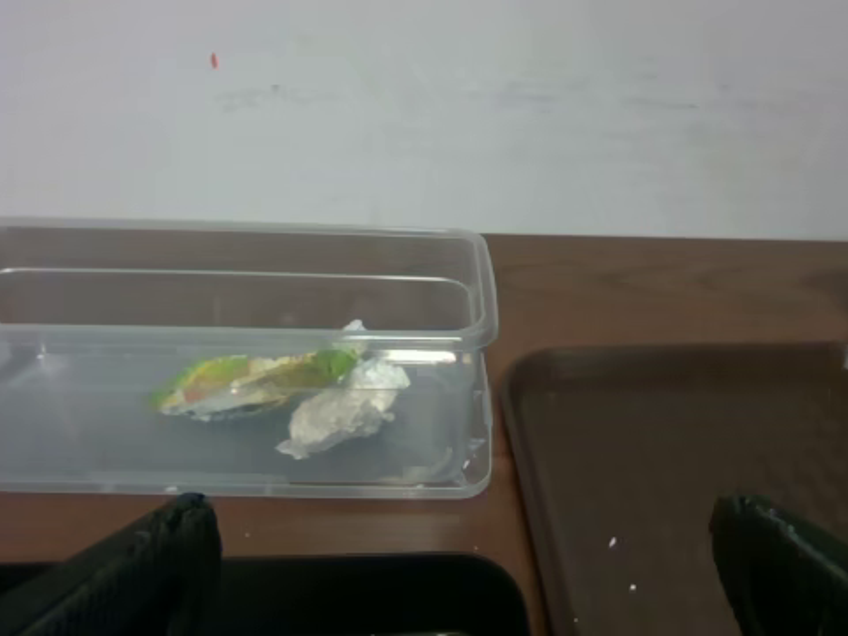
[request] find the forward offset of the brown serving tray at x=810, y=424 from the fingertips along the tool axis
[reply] 9.0 in.
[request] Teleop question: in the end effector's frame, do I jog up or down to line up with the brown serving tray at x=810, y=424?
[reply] Down.
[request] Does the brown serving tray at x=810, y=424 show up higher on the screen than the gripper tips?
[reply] Yes.
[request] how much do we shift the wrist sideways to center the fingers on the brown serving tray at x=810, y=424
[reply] 8.7 in to the right.
